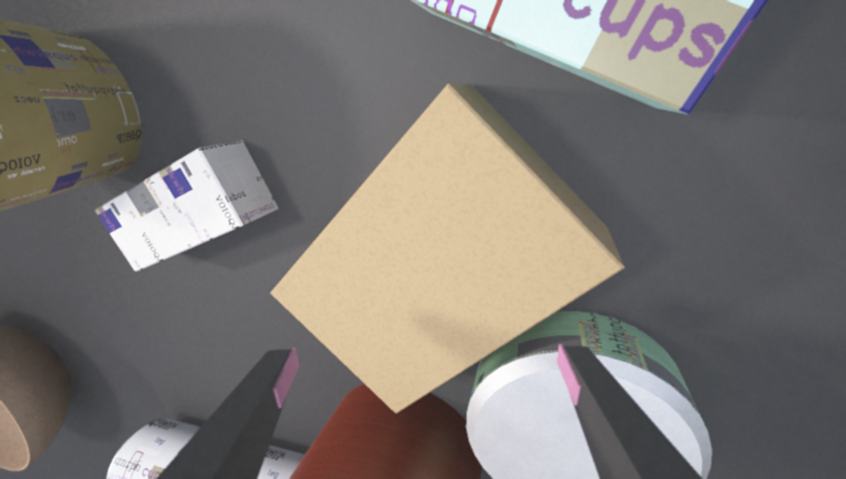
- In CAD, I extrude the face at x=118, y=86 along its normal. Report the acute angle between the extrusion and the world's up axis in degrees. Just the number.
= 83
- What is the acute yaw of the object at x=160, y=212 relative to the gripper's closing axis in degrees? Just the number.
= 22
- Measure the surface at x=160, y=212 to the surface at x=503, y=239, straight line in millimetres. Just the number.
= 153
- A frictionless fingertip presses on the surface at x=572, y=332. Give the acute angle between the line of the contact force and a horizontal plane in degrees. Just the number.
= 0
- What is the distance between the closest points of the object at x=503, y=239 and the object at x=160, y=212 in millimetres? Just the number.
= 29
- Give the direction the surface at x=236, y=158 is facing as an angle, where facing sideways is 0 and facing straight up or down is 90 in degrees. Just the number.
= 0
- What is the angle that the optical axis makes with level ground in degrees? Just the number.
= 62
